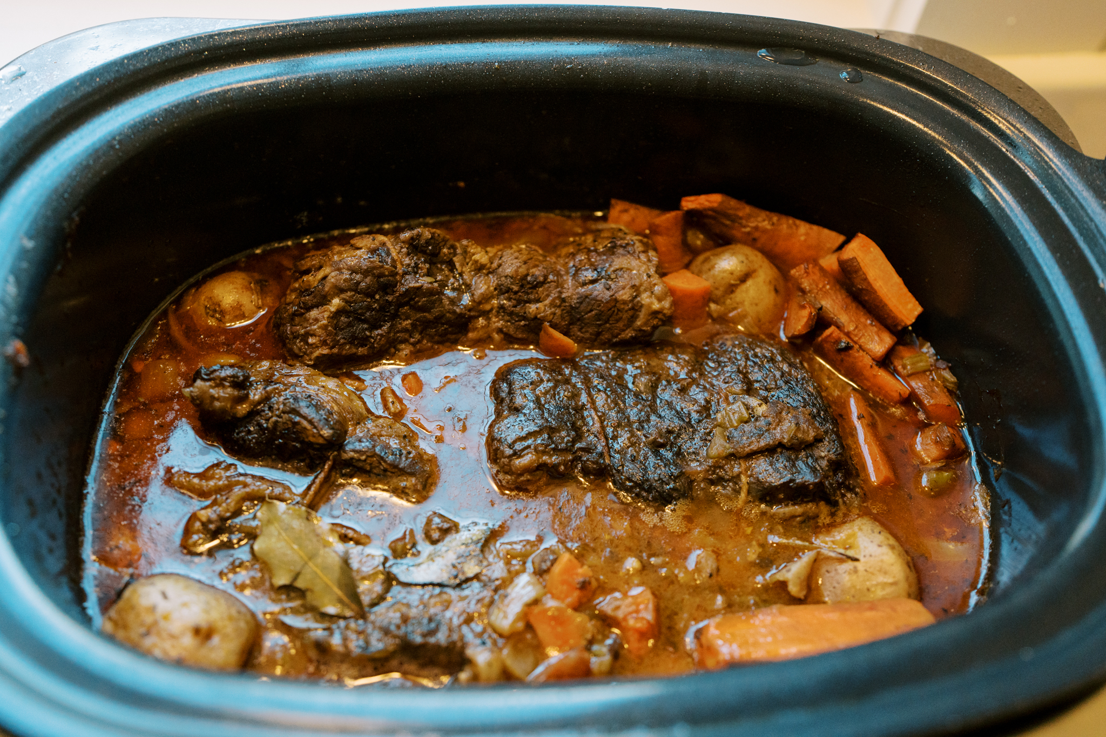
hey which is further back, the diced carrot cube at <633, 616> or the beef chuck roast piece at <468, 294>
The farther one is the beef chuck roast piece.
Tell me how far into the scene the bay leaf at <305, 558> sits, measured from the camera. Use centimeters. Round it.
30 cm.
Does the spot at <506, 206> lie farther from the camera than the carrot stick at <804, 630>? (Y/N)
Y
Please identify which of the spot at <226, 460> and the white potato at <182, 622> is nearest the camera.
The white potato at <182, 622>, by the look of it.
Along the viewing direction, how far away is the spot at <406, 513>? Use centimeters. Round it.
32 cm from the camera.
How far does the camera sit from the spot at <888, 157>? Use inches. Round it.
14 in or so.
